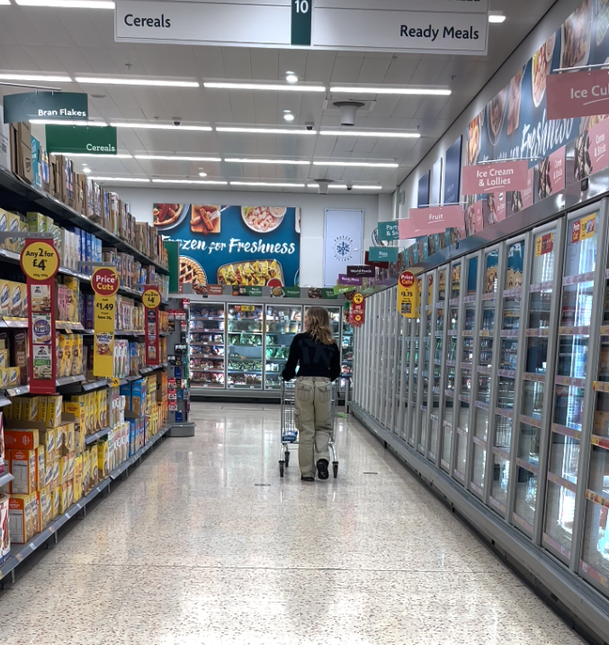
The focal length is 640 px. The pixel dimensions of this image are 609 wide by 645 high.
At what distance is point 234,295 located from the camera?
14.0 meters

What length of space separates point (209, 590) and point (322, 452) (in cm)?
306

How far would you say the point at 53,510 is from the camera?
14.3 ft

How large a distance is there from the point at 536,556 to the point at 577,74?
103 inches

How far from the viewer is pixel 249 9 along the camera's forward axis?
4524mm

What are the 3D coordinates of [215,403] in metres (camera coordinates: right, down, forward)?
(-1.94, 1.76, 13.93)

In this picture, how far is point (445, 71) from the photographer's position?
804 centimetres

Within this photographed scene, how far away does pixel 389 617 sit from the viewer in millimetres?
3397

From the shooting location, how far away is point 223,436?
365 inches

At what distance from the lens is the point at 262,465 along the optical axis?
23.8 feet

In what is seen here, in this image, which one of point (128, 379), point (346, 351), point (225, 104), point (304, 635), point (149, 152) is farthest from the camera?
point (346, 351)

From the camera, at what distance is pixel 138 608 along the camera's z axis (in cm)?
342

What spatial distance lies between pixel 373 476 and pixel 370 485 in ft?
1.26

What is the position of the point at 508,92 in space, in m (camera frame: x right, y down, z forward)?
(2.46, -2.78, 7.71)

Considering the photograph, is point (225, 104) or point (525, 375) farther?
point (225, 104)

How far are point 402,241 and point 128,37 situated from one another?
9.49 metres

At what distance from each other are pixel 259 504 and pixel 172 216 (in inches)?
444

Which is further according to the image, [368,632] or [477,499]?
[477,499]

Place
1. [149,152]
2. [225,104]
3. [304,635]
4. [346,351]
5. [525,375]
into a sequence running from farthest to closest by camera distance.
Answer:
[346,351]
[149,152]
[225,104]
[525,375]
[304,635]

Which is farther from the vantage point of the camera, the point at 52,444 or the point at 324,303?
the point at 324,303

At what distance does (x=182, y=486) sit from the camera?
6184 mm

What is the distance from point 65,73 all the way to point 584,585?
27.7 feet

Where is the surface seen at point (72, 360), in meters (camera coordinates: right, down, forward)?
(-1.73, 0.28, 4.73)
